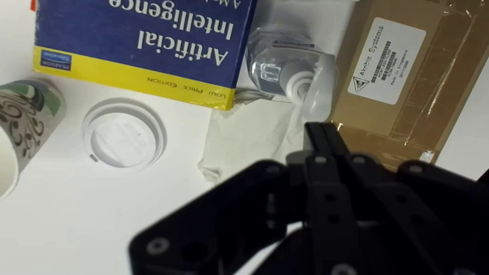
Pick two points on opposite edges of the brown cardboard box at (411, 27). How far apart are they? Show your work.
True size ≈ 13.5 cm
Opposite edges: (360, 1), (484, 64)
Apparent size = √((484 − 360)² + (64 − 1)²) = 139 px
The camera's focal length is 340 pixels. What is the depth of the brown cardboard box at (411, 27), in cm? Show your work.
Depth = focal length × true size / apparent size = 340 × 13.5 / 139 = 33.0 cm
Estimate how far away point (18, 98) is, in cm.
30.1
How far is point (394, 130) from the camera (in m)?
0.36
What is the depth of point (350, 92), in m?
0.35
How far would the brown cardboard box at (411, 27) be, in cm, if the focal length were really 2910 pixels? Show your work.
Depth = focal length × true size / apparent size = 2910 × 13.5 / 139 = 282.6 cm
